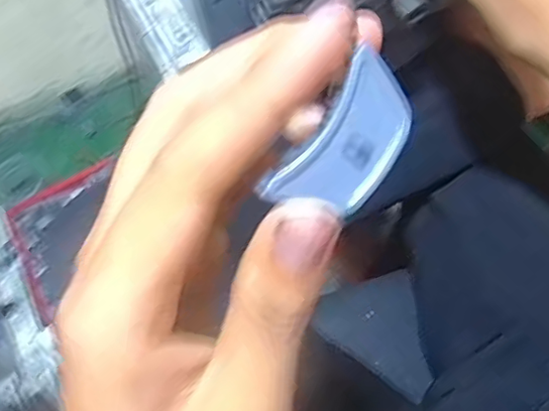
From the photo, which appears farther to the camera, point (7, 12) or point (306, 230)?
point (7, 12)

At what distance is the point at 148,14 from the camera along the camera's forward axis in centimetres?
63.3

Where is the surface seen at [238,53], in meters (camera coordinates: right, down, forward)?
(-0.009, -0.037, 0.139)

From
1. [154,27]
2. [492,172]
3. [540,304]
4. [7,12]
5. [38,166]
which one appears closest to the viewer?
[540,304]

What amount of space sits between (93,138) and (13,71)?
0.764ft

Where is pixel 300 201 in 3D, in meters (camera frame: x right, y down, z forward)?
(0.006, -0.001, 0.124)

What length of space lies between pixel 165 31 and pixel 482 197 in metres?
0.367

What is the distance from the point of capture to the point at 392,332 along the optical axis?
0.621 meters

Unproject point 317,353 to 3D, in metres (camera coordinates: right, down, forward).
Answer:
(0.037, 0.127, 0.487)

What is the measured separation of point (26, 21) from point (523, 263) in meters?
1.157

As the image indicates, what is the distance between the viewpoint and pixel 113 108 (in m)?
1.397

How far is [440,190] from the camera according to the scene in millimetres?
532

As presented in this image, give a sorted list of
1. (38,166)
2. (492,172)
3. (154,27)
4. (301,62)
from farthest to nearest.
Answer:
(38,166), (154,27), (492,172), (301,62)

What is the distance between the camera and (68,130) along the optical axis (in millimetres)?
1415

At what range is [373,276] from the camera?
631 mm

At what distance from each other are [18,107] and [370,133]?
1.414 meters

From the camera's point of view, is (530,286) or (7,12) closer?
(530,286)

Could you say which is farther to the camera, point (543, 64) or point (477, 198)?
point (477, 198)

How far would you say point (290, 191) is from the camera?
124mm

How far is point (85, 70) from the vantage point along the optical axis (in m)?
1.364

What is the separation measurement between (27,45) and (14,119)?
0.652 feet

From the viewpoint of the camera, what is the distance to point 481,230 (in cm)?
50.3

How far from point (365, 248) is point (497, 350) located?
20.1 cm
